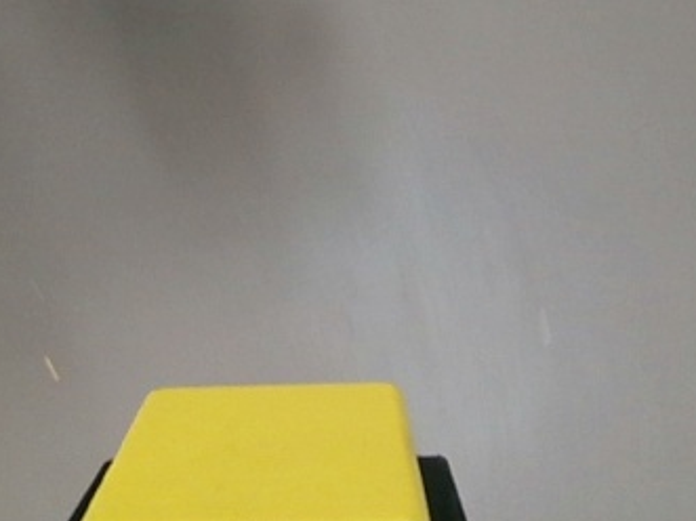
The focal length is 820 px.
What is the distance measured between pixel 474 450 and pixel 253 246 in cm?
16.9

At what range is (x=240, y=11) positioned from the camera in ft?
1.380

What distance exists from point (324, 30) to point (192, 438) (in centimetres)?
32.4

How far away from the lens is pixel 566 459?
46.9 cm

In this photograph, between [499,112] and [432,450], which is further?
[432,450]

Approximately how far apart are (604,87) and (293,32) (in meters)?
0.168

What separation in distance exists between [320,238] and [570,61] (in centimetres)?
16.3

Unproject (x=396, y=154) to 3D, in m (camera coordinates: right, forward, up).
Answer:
(0.026, 0.436, 0.058)

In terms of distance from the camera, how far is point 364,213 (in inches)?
17.37

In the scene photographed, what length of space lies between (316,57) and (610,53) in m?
0.156

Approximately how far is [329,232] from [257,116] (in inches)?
2.88

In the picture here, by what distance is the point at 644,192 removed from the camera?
0.441m

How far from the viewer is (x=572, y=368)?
459 mm

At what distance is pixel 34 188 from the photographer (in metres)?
0.435

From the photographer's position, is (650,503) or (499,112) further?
(650,503)

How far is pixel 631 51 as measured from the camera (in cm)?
42.7

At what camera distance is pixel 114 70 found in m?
0.425

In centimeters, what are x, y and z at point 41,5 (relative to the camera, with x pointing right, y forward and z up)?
(-16.3, 41.8, 13.6)

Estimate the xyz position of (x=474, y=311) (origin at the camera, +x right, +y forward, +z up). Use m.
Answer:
(0.069, 0.452, -0.028)

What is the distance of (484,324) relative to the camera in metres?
0.453
